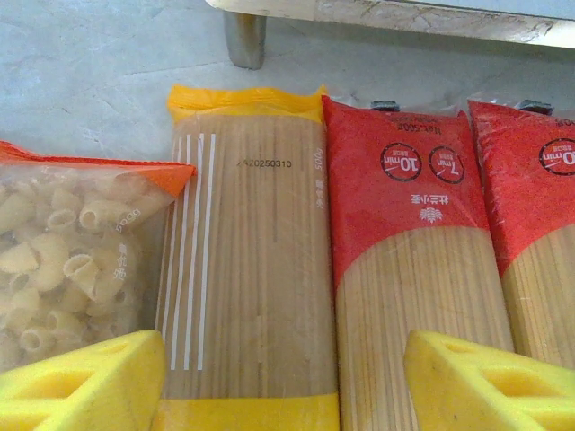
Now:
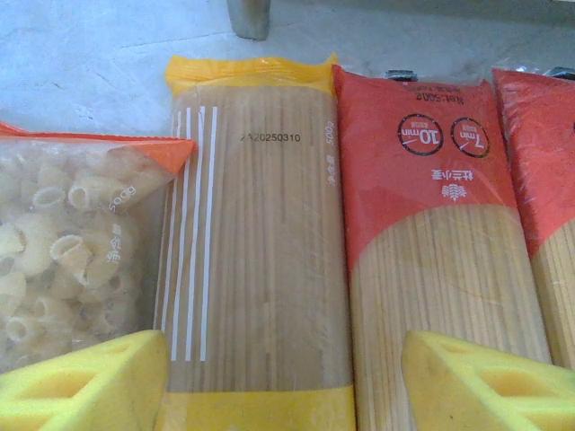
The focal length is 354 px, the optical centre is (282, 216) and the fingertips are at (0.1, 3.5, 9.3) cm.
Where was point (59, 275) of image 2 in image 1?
[71, 290]
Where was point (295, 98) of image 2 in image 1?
[287, 127]
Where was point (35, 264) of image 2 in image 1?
[48, 280]
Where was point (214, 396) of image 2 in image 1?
[210, 402]
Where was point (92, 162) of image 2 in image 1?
[102, 187]
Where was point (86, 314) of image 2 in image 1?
[94, 326]
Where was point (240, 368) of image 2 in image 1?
[234, 377]
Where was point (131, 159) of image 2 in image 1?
[137, 184]
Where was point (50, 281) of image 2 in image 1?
[62, 296]
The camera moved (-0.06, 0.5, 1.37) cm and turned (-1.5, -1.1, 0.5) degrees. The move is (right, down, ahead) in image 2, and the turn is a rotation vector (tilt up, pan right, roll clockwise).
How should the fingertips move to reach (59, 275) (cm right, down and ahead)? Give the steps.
Match in image 1: (71, 290)
Lens distortion: small
Without the rotation = (71, 290) rotated by (1.5, 1.1, -0.5) degrees = (82, 281)
Disparity in x = 82 - 59 = 23 px
Pixels from centre = 82 - 282 = -200 px
Depth = (focal length · move right - pixels from centre · move ahead) / disparity = (354 · (-0.06) - (-200) · 1.37) / 23 = (-21.24 - (-274)) / 23 = 252.76 / 23 = 11.0 cm
Right of the camera = (x - centre x) · depth / focal length = (59 - 282) · 11.0 / 354 = -6.9 cm
Down from the camera = (y - centre y) · depth / focal length = (275 - 216) · 11.0 / 354 = 1.8 cm
Offset = (right, down, depth) - fingertips = (-6.9, 1.8, 11.0) - (0.1, 3.5, 9.3) = (-7.0, -1.7, 1.7) cm
Is that point where the fingertips would close? no
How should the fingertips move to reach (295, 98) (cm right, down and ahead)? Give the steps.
Match in image 1: (287, 127)
Lens distortion: small
Without the rotation = (287, 127) rotated by (1.5, 1.1, -0.5) degrees = (293, 117)
Disparity in y = 117 - 98 = 19 px
Pixels from centre = 117 - 216 = -99 px
Depth = (focal length · move down - pixels from centre · move ahead) / disparity = (354 · 0.5 - (-99) · 1.37) / 19 = (177 - (-135.63)) / 19 = 312.63 / 19 = 16.5 cm
Right of the camera = (x - centre x) · depth / focal length = (295 - 282) · 16.5 / 354 = 0.6 cm
Down from the camera = (y - centre y) · depth / focal length = (98 - 216) · 16.5 / 354 = -5.5 cm
Offset = (right, down, depth) - fingertips = (0.6, -5.5, 16.5) - (0.1, 3.5, 9.3) = (0.5, -9.0, 7.2) cm
Is that point where the fingertips would close? no
